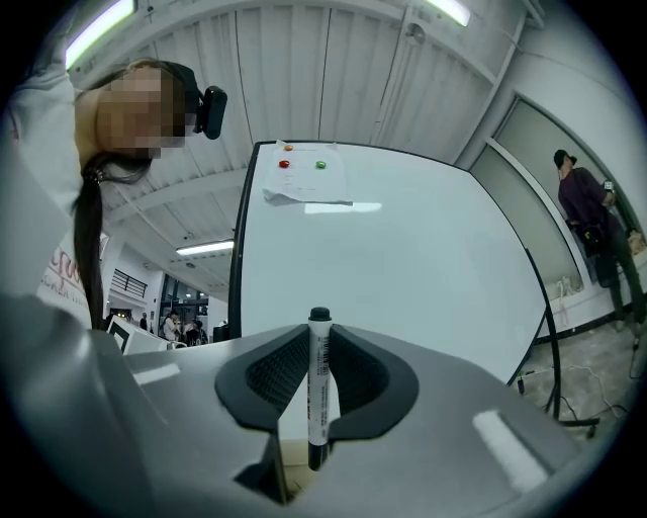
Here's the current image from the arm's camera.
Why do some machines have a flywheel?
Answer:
A flywheel stores rotational energy, which helps keep the machine's speed steady.
Which has more distance from the camera: the white marker at pixel (317, 394) or the whiteboard at pixel (405, 243)?
Answer:
whiteboard
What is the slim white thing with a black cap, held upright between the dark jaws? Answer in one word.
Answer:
Marker
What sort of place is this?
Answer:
It is a large indoor workspace with a white ribbed ceiling and bright strip lights.
Tell me the distance between the whiteboard at pixel (405, 243) and the white marker at pixel (317, 394). [centimeters] Roughly is fine. Leave out the unit.
Answer:
30
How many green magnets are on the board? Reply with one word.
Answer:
One
